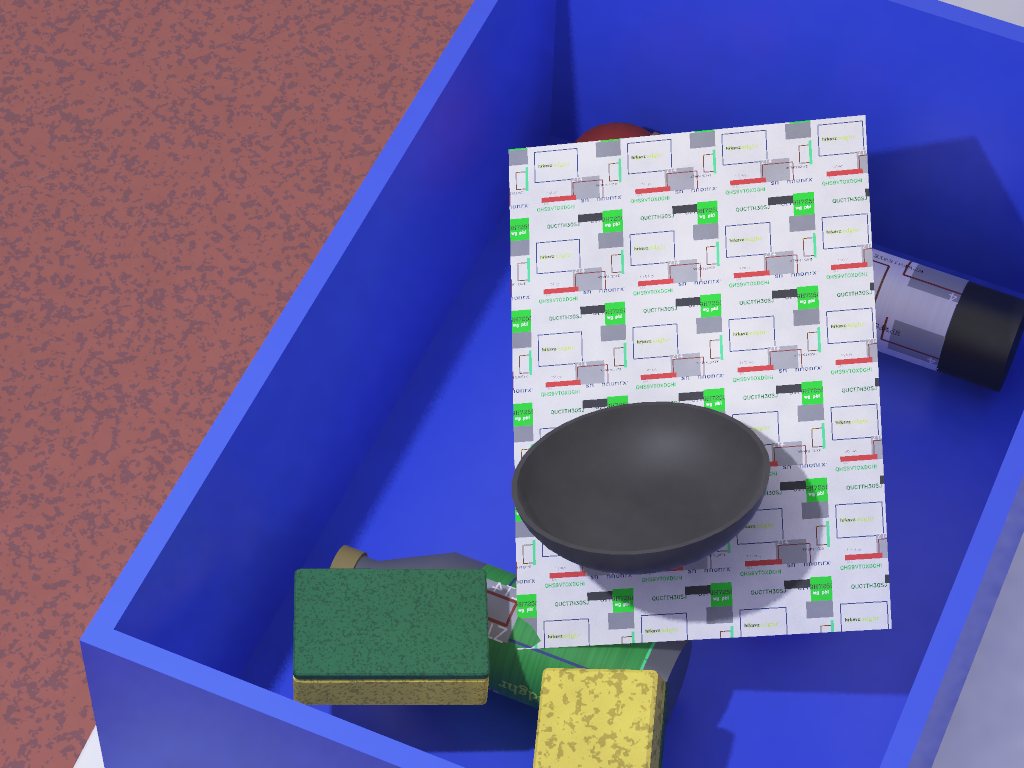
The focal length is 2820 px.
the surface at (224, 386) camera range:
2.62 m
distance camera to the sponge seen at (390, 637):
1.54 m
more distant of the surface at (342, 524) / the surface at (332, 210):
the surface at (332, 210)
